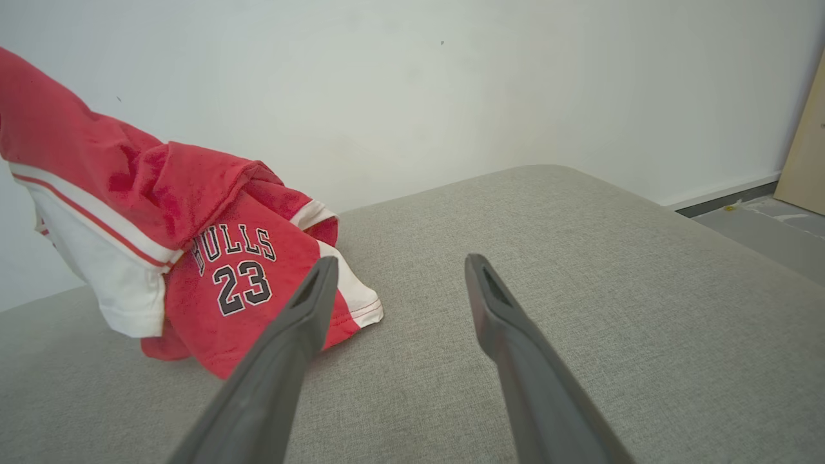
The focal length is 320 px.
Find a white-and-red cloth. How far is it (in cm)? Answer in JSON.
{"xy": [173, 221], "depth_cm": 20.7}
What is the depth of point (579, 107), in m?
0.64
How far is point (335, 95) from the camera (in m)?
0.57
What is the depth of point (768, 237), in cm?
72.1
